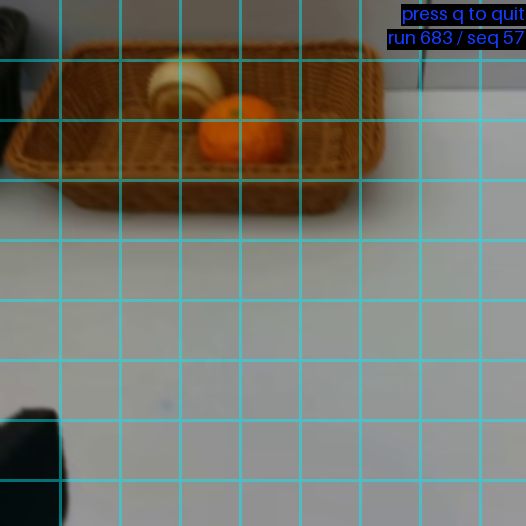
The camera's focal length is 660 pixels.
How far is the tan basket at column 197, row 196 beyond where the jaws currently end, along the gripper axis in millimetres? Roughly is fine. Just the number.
404
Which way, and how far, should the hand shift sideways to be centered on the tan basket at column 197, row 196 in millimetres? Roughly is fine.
left 78
